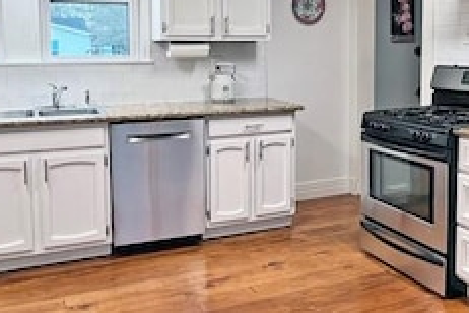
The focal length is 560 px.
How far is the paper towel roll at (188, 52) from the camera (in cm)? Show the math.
Endpoints: (166, 51), (210, 50)
True size ≈ 32.8 cm
Size in the image = √((210 − 166)² + (51 − 50)²) = 44 px
Distance from the camera = focal length × true size ÷ size in the image = 560 × 32.8 ÷ 44 = 417.5 cm
